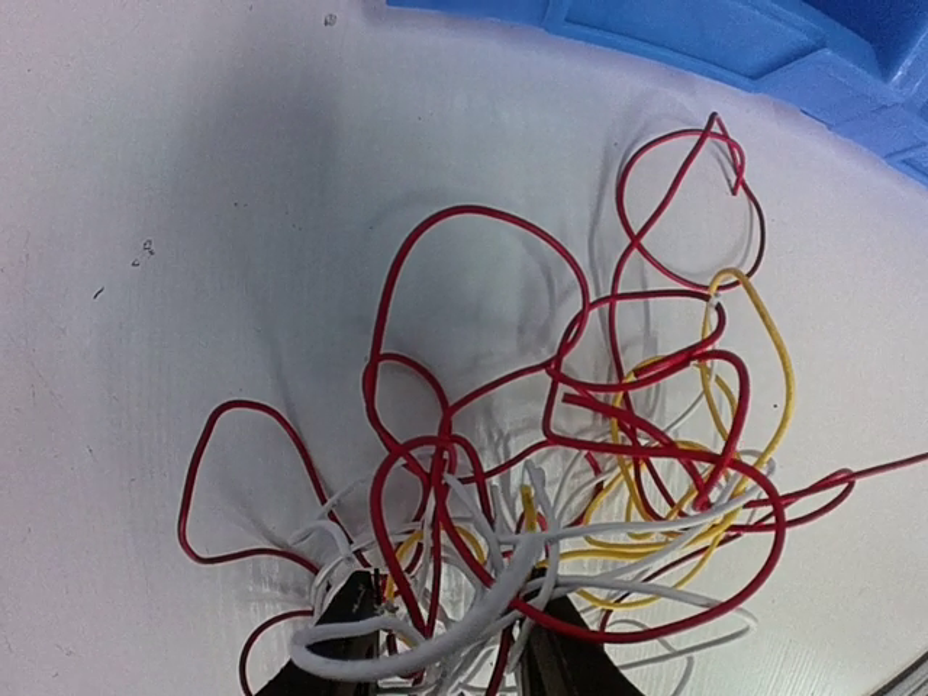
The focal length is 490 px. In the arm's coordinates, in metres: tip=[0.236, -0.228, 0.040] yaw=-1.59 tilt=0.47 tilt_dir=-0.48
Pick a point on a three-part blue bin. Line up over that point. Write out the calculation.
Three-part blue bin: pixel (817, 51)
Going straight down, the gripper lands at: (421, 532)
Gap right in the image ≈ 0.096 m
Gap up in the image ≈ 0.129 m
Image right, in the arm's axes = (cos(yaw), sin(yaw)) = (cos(-1.59), sin(-1.59)) = (-0.019, -1.000)
Image up, in the arm's axes = (-sin(yaw), cos(yaw)) = (1.000, -0.019)
Move = gap right × image right + gap up × image up = 0.096 × (-0.019, -1.000) + 0.129 × (1.000, -0.019) = (0.127, -0.098) m
Goal = tip + move = (0.236, -0.228) + (0.127, -0.098) = (0.363, -0.326) m
Distance to move = √(0.127² + (-0.098)²) = 0.160 m
Lined up to begin with (within 0.02 m)? 0.160 ≥ 0.02, so no
